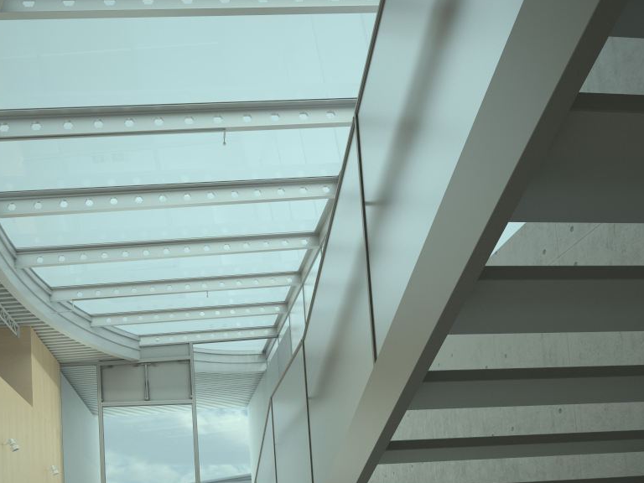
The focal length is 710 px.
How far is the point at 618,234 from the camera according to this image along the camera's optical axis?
153 inches

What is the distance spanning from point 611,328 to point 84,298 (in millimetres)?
10996

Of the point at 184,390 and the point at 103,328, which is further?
the point at 184,390

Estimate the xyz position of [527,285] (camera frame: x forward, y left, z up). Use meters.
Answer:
(2.01, -0.55, -0.12)

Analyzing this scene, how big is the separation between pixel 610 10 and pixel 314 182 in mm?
8645

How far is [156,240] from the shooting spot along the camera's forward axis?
1099 cm

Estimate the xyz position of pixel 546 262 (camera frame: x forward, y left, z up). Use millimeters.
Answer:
(4587, -1369, -137)

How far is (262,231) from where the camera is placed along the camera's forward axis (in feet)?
36.9

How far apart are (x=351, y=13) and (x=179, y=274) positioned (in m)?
6.36

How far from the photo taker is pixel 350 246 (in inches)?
119

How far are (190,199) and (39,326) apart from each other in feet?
15.6

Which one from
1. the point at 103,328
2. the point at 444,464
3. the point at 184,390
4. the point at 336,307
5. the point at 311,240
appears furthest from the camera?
the point at 184,390

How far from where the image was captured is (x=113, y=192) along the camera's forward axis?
9.39 meters

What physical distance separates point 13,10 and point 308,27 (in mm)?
2466

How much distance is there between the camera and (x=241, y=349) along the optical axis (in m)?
15.9

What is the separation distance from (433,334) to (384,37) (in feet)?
3.56

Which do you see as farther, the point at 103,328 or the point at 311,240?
the point at 103,328

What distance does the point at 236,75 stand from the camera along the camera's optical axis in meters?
7.69

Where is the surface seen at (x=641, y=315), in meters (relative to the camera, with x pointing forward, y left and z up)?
(2.36, -1.02, -0.23)

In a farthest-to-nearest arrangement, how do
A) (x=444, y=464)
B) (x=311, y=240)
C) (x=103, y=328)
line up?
1. (x=103, y=328)
2. (x=311, y=240)
3. (x=444, y=464)

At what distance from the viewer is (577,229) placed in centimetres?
429

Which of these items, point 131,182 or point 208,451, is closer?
point 131,182

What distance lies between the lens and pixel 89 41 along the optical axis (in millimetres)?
6920
